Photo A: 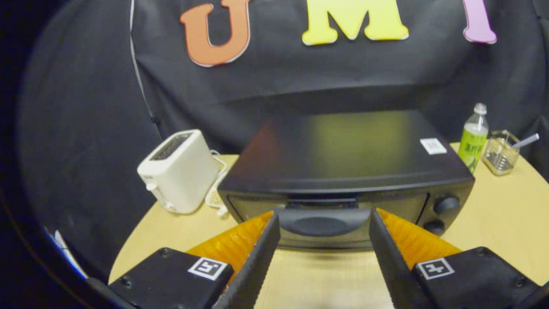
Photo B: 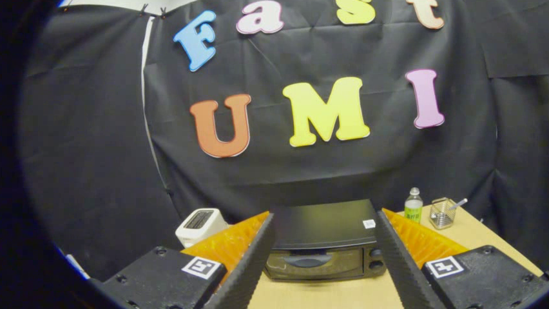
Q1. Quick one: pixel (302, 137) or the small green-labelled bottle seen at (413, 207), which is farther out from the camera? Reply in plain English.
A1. Pixel (302, 137) is the more distant one.

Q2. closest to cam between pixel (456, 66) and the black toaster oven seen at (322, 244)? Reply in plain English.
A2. The black toaster oven seen at (322, 244) is nearer the lens.

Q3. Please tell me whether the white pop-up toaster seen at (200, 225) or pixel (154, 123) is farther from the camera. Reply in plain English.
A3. It's pixel (154, 123).

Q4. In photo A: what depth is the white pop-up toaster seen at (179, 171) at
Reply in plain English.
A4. 0.452 metres from the camera.

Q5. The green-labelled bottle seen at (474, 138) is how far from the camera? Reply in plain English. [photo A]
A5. 0.276 metres.

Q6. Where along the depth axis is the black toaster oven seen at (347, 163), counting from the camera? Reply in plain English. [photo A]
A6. 0.241 metres or so.

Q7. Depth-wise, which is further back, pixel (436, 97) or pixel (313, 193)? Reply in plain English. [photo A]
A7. Pixel (436, 97) is farther.

